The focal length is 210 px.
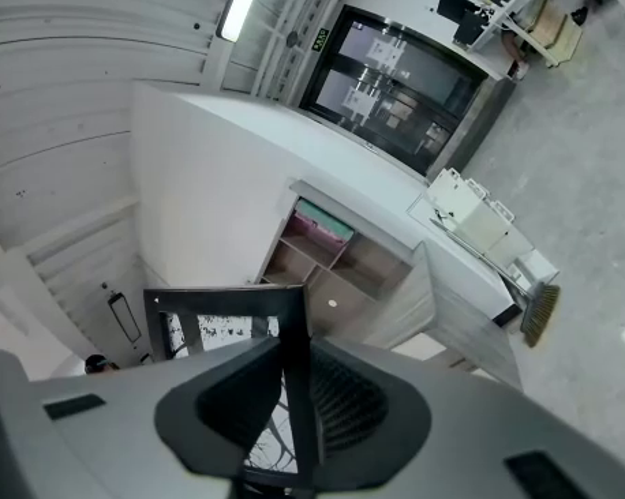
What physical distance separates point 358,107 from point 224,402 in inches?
145.01

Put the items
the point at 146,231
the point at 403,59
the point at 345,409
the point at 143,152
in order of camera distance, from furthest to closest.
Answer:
the point at 403,59
the point at 146,231
the point at 143,152
the point at 345,409

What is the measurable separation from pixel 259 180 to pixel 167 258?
4.793 feet

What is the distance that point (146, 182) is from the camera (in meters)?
1.338

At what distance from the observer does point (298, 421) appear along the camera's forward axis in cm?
11.0

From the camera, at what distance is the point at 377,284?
102.6 cm

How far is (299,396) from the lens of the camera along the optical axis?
10.9 centimetres

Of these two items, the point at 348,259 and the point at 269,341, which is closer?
the point at 269,341

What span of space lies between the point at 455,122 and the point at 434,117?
32.1 cm

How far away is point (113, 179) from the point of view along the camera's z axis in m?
1.253

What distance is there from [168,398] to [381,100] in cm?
368.0

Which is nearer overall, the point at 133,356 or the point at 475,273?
the point at 475,273

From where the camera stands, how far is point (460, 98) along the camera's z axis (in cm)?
224.0

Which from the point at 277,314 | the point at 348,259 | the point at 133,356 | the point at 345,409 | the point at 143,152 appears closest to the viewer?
the point at 345,409

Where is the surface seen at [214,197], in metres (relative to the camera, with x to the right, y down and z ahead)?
(-0.589, -0.317, 1.139)

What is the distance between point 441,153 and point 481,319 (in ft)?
9.478

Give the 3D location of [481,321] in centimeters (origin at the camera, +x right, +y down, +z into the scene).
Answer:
(78.4, 33.7, 79.9)

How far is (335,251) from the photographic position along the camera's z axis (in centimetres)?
103.6

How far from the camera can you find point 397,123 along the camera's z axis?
276.5 centimetres

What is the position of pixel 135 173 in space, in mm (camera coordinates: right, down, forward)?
(-1520, -646, 1348)

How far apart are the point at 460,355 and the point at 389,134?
3.237 meters

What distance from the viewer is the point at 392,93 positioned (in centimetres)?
255.8

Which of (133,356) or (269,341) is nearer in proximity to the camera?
(269,341)
